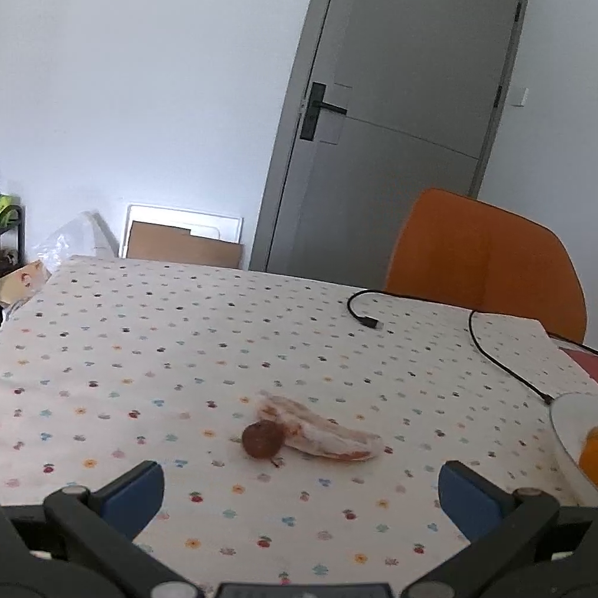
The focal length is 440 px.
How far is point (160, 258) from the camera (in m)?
1.603
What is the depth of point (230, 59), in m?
1.334
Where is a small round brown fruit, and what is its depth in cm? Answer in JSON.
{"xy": [263, 440], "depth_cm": 26.4}
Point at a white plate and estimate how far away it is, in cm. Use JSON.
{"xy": [574, 413], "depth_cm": 36.3}
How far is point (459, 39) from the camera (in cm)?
135.4
